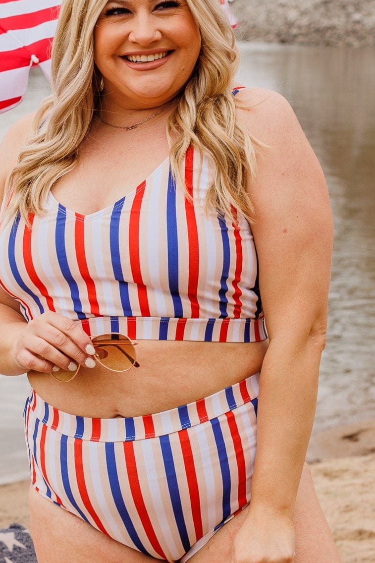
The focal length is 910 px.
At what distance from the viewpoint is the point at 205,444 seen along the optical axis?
145cm

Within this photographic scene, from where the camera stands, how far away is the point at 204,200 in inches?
55.9

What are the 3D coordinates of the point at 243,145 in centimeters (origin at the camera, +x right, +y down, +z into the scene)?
(9, -21, 144)

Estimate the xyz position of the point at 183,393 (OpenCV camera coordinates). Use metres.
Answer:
(-0.01, 0.18, 1.45)

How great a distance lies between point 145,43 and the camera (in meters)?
1.49

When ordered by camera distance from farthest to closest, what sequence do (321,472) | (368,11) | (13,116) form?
(368,11) > (13,116) > (321,472)

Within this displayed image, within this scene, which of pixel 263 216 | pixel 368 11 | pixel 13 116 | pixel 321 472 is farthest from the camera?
pixel 368 11

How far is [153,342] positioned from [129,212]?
212 mm

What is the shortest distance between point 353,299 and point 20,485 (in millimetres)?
3971

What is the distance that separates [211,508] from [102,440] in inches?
8.2

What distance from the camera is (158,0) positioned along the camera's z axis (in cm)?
150

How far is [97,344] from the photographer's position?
1431 millimetres

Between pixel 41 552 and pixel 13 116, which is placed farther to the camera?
pixel 13 116

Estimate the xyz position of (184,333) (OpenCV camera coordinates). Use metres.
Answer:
(-0.01, 0.08, 1.46)

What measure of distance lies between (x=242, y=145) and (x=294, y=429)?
0.45 m

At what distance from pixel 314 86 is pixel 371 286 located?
17276mm

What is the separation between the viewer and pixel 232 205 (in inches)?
55.8

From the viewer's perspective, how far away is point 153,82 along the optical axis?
1515mm

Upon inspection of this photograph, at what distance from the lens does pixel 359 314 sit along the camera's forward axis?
7526 millimetres

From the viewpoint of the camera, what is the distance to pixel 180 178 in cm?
144

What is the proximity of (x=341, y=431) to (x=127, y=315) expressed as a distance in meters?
4.25

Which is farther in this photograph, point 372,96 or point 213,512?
point 372,96
